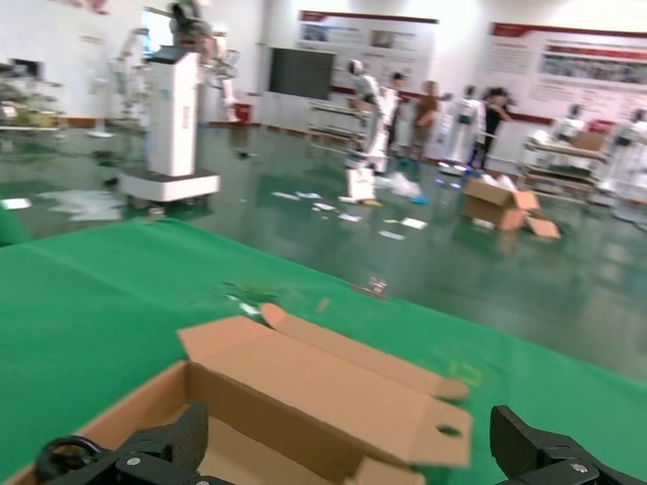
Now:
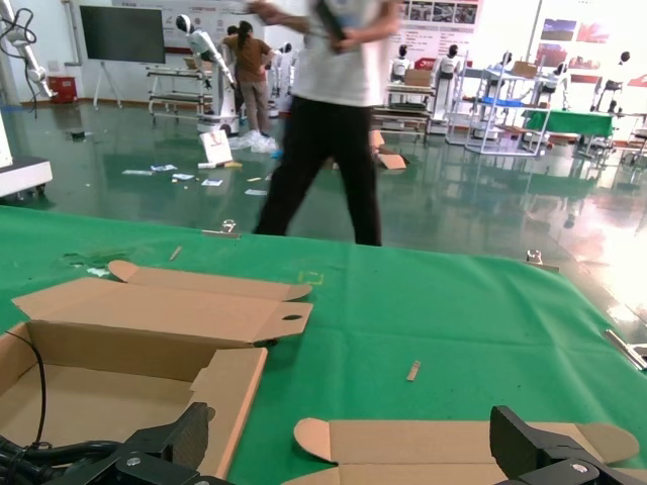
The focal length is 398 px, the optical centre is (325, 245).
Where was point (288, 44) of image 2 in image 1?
[447, 94]
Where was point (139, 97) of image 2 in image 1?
[299, 127]
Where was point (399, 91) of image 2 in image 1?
[563, 153]
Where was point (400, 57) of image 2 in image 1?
[570, 116]
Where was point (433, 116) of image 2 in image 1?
[599, 184]
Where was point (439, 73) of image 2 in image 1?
[616, 138]
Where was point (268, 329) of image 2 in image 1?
[423, 444]
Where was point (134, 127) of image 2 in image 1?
[290, 154]
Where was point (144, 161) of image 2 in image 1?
[292, 185]
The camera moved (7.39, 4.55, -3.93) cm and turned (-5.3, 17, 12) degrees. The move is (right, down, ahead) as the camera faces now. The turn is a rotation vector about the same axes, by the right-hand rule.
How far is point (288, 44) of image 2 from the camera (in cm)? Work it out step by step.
In image 1: (447, 94)
Lens distortion: small
Without the rotation = (447, 94) rotated by (5.3, -17, -12) degrees = (291, 46)
Disparity in x = 291 - 288 = 3 px, too small to triangulate
Depth ≈ 517.5 cm
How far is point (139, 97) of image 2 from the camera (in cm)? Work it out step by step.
In image 1: (299, 127)
Lens distortion: small
Without the rotation = (299, 127) rotated by (5.3, -17, -12) degrees = (140, 97)
Disparity in x = 140 - 139 = 1 px, too small to triangulate
Depth ≈ 575.4 cm
